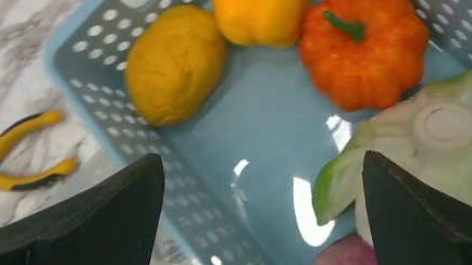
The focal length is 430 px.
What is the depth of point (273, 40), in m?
0.279
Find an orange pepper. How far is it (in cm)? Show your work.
Pixel: (364, 40)
Endpoints: (315, 86), (413, 7)
Size in the image = sqrt((413 - 315)^2 + (86 - 7)^2) = 126 px
Real size: about 7.7 cm
Depth = focal length * real size / size in the image = 430 * 7.7 / 126 = 26.3 cm
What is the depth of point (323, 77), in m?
0.262
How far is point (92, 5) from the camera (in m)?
0.271
